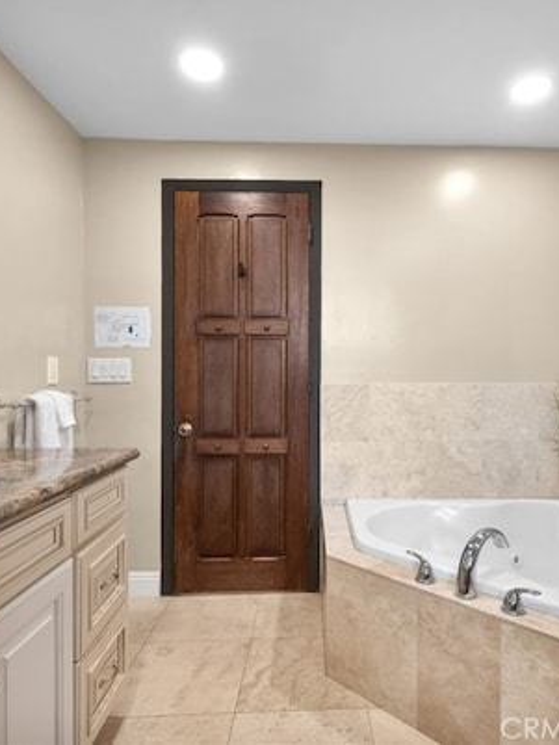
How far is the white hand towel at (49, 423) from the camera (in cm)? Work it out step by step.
Edges: (45, 388), (45, 450)
Real size ≈ 23.4 cm
Size in the image = 450 − 388 = 62 px
Focal length ≈ 510 px
Distance = focal length × real size ÷ size in the image = 510 × 23.4 ÷ 62 = 192.5 cm
